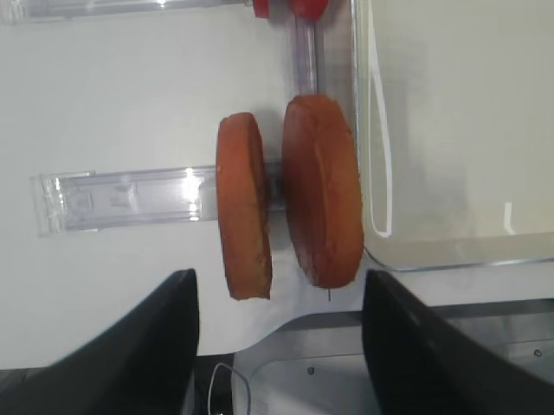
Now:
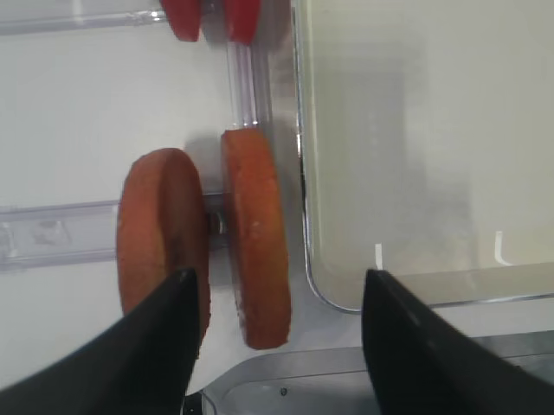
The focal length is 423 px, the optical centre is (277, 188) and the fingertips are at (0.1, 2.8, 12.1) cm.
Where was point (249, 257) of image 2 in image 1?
[329, 198]
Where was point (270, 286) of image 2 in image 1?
[347, 224]
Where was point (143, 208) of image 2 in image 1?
[237, 157]
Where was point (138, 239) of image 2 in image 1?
[234, 182]
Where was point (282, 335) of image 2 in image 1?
[353, 270]
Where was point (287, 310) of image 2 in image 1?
[360, 247]
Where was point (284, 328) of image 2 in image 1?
[356, 263]
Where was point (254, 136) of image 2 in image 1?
[325, 99]
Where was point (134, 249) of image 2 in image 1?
[232, 190]
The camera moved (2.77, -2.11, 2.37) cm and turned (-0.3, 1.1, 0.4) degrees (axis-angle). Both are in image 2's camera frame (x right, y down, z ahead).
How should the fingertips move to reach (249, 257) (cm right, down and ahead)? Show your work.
In image 1: (329, 198)
Lens distortion: small
Corrected for the turn = (329, 198) rotated by (0.3, -1.1, -0.4) degrees = (321, 195)
Parallax in x = 321 − 249 = 72 px
Pixels from centre = 321 − 277 = 44 px
Depth = (focal length × move right − pixels from centre × move ahead) ÷ parallax = (423 × 2.77 − 44 × 2.37) ÷ 72 = (1171.71 − 104.28) ÷ 72 = 1067.43 ÷ 72 = 14.8 cm
Right of the camera = (x − centre x) × depth ÷ focal length = (249 − 277) × 14.8 ÷ 423 = -1.0 cm
Down from the camera = (y − centre y) × depth ÷ focal length = (257 − 188) × 14.8 ÷ 423 = 2.4 cm
Offset = (right, down, depth) − fingertips = (-1.0, 2.4, 14.8) − (0.1, 2.8, 12.1) = (-1.1, -0.4, 2.7) cm
If I closed now, would that point be between the fingertips? no
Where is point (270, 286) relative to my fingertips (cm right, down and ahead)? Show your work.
In image 1: (347, 224)
Lens distortion: small
Corrected for the turn = (347, 224) rotated by (0.3, -1.1, -0.4) degrees = (339, 221)
Parallax in x = 339 − 270 = 69 px
Pixels from centre = 339 − 277 = 62 px
Depth = (focal length × move right − pixels from centre × move ahead) ÷ parallax = (423 × 2.77 − 62 × 2.37) ÷ 69 = (1171.71 − 146.94) ÷ 69 = 1024.77 ÷ 69 = 14.9 cm
Right of the camera = (x − centre x) × depth ÷ focal length = (270 − 277) × 14.9 ÷ 423 = -0.2 cm
Down from the camera = (y − centre y) × depth ÷ focal length = (286 − 188) × 14.9 ÷ 423 = 3.5 cm
Offset = (right, down, depth) − fingertips = (-0.2, 3.5, 14.9) − (0.1, 2.8, 12.1) = (-0.3, 0.7, 2.8) cm
If I closed now, would that point be between the fingertips? no
